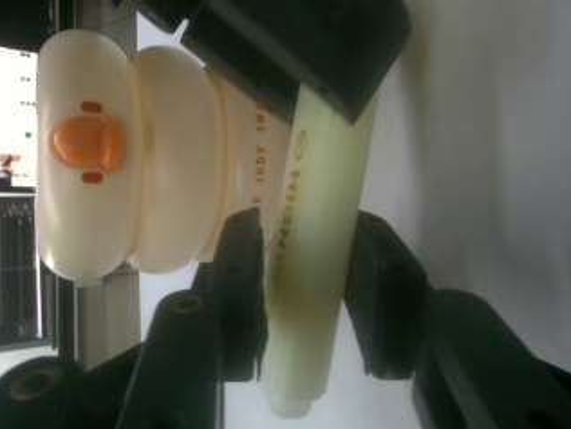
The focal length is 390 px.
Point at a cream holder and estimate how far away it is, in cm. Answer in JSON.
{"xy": [163, 149], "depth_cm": 13.9}
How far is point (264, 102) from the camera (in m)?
0.113
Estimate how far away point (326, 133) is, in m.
0.081
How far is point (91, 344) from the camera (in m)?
1.495
